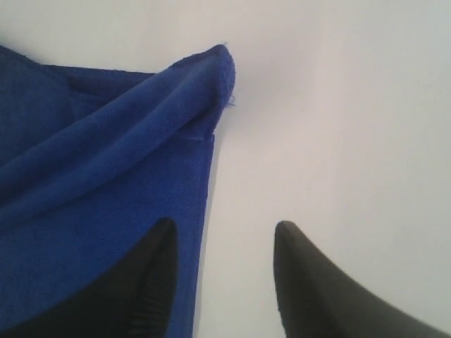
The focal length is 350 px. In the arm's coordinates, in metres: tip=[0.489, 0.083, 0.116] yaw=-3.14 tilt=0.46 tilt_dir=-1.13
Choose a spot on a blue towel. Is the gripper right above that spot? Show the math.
Blue towel: at (106, 149)
Spot straight below the gripper: (254, 212)
Error right in the image ≈ -0.097 m
Error up in the image ≈ 0.039 m
Image right, in the arm's axes = (cos(yaw), sin(yaw)) = (cos(-3.14), sin(-3.14)) = (-1.000, -0.002)
Image up, in the arm's axes = (-sin(yaw), cos(yaw)) = (0.002, -1.000)
Move = error right * image right + error up * image up = -0.097 * (-1.000, -0.002) + 0.039 * (0.002, -1.000) = (0.097, -0.039) m
Goal = tip + move = (0.489, 0.083) + (0.097, -0.039) = (0.586, 0.044) m
Length of the move = sqrt(0.097^2 + (-0.039)^2) = 0.105 m
Lined up (within 0.02 m)? 0.105 >= 0.02, so no
